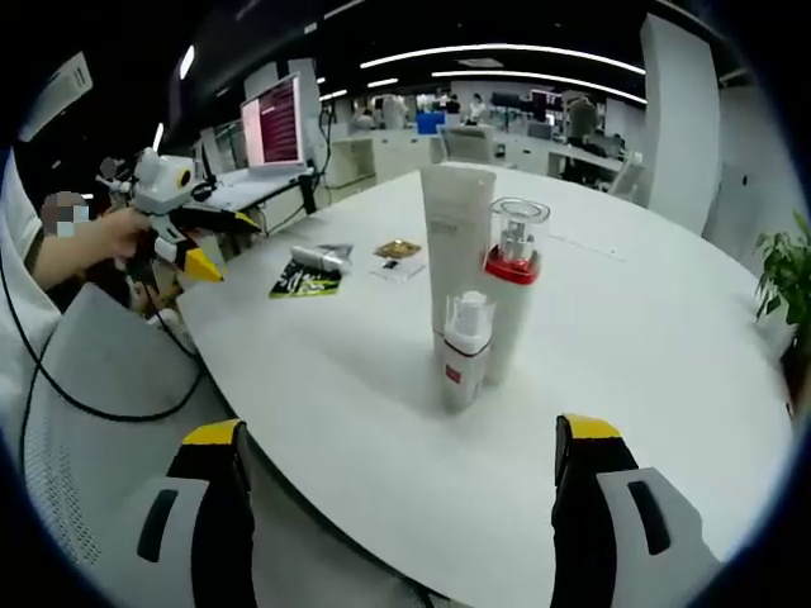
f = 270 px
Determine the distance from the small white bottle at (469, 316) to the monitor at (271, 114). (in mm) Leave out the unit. 692
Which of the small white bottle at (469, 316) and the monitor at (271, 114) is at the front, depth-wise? small white bottle
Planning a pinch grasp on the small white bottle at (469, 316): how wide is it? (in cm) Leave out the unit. 3
